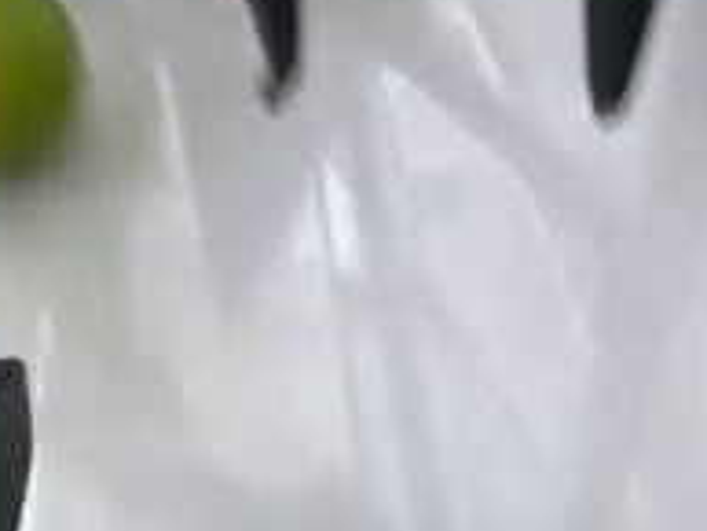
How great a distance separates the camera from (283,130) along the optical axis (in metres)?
0.454

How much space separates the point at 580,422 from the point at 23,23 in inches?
8.90

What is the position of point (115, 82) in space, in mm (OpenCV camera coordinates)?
(-96, -74, 471)

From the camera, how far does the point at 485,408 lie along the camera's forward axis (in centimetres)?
36.2

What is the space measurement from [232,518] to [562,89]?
0.788ft

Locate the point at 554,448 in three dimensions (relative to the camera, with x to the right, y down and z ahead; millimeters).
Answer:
(58, 53, 351)

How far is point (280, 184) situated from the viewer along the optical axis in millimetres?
430

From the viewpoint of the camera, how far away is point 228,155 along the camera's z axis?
0.441 m

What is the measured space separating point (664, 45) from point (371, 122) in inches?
5.54

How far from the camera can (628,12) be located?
254 mm

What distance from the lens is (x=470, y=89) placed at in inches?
18.90

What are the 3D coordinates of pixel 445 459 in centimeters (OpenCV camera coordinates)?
(2.6, 5.6, 34.7)

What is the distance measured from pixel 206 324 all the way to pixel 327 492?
2.92 inches

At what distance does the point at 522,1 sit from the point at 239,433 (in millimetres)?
268

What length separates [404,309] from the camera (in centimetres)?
38.9

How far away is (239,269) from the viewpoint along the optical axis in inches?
15.67

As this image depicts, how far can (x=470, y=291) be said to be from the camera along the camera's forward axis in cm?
39.6
